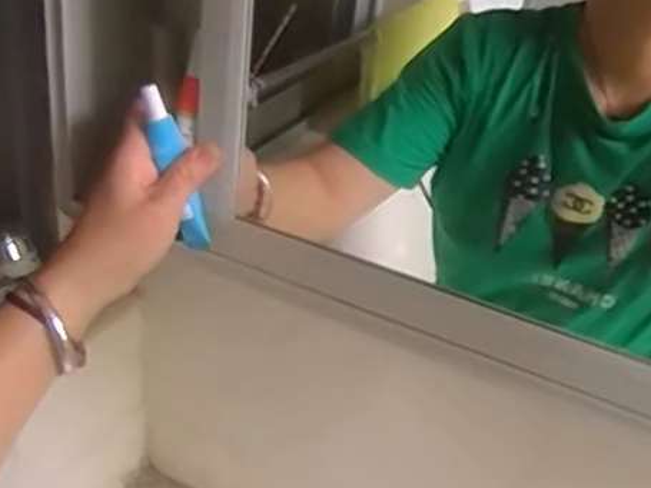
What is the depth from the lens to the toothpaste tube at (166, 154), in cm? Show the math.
Edges: (149, 84), (200, 250)
Real span parallel to the image plane ≈ 10.7 cm
Span in the image = sqrt((200 - 149)^2 + (250 - 84)^2) = 174 px
Focal length ≈ 830 px
Distance from the camera = focal length * real span / span in the image = 830 * 10.7 / 174 = 51.0 cm
